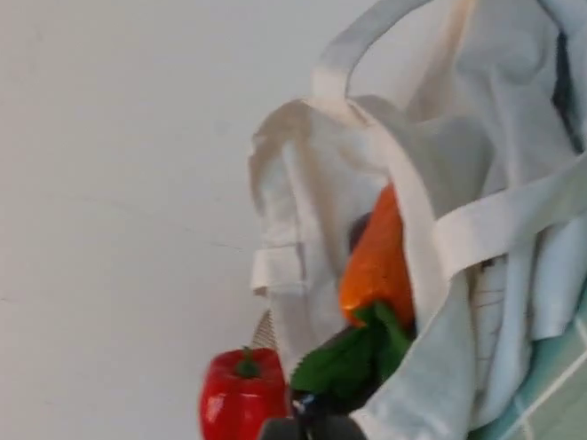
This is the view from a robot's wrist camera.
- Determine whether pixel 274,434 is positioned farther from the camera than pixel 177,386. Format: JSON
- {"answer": false}
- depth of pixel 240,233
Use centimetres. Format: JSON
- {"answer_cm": 54.3}
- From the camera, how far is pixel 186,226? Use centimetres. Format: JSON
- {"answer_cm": 53.2}
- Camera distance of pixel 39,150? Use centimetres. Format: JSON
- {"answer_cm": 49.3}
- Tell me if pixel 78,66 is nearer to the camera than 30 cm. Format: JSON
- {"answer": false}
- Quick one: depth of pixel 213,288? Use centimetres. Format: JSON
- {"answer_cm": 56.5}
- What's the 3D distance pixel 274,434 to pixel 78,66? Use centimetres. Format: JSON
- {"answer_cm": 39.5}
